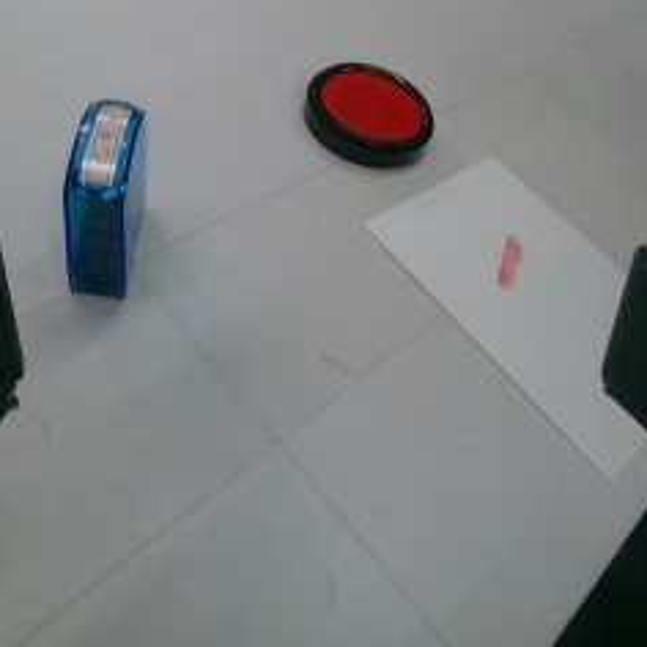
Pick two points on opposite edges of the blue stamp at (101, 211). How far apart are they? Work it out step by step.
True size: about 7.0 cm
Edges: (89, 294), (117, 102)
Apparent size = sqrt((117 - 89)^2 + (294 - 102)^2) = 194 px
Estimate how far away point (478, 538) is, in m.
0.21
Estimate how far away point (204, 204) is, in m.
0.26
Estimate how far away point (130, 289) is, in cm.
23.2
